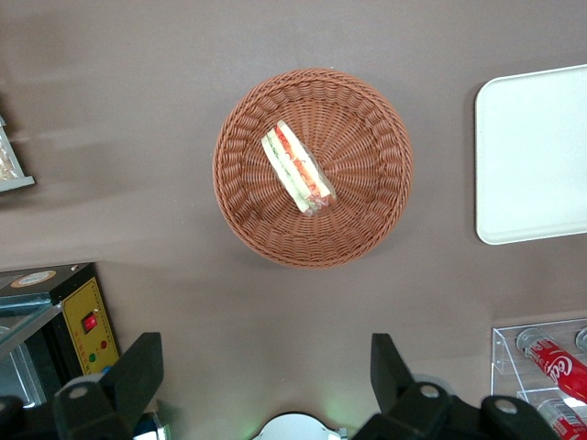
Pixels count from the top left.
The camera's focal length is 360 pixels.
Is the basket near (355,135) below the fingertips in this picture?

no

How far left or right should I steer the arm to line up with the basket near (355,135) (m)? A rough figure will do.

0.11 metres to the right

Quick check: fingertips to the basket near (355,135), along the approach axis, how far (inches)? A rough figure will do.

roughly 16 inches

